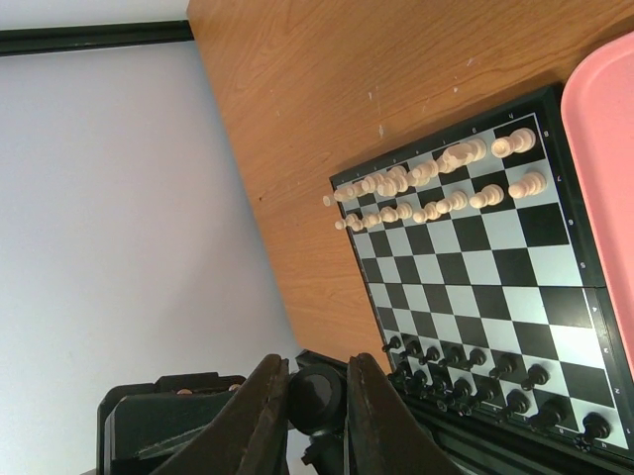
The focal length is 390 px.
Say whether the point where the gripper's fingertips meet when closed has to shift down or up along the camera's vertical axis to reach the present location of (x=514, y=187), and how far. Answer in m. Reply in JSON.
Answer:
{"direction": "up", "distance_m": 0.068}

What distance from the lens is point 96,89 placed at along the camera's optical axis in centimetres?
71.2

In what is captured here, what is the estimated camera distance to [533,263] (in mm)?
299

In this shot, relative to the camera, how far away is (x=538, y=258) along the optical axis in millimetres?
294

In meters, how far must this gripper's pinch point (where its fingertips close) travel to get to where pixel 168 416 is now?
0.060

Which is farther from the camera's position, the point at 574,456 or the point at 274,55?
the point at 274,55

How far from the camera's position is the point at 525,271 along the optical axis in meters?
0.307

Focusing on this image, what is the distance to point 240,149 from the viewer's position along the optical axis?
29.08 inches

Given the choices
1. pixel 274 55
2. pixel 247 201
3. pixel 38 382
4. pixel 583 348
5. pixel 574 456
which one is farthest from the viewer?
pixel 247 201

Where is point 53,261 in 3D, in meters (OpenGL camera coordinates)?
(-0.454, -0.043, -0.663)

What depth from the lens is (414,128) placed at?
1.227ft

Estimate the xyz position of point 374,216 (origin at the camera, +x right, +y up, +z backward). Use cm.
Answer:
(5.9, 2.1, -40.2)

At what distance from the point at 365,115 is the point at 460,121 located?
0.404 ft

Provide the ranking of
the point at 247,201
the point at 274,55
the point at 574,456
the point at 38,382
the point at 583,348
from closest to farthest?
1. the point at 583,348
2. the point at 574,456
3. the point at 274,55
4. the point at 38,382
5. the point at 247,201

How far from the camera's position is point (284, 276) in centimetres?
75.4

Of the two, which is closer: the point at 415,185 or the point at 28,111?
the point at 415,185

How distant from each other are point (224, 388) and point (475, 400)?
0.295 m

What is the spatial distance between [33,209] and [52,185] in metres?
0.051

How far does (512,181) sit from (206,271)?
625mm

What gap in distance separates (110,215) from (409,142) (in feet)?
1.889

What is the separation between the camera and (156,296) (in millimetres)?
735

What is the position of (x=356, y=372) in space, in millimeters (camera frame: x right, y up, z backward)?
(8, -27, -76)

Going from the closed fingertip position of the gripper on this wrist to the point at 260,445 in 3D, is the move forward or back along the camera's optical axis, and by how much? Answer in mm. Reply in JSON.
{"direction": "back", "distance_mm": 42}

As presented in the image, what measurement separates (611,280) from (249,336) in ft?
2.217

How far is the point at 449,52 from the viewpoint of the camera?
1.046 feet

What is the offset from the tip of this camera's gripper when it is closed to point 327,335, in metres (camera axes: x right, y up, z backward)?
(0.016, -0.140, -0.585)

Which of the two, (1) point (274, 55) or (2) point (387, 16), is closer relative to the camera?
(2) point (387, 16)
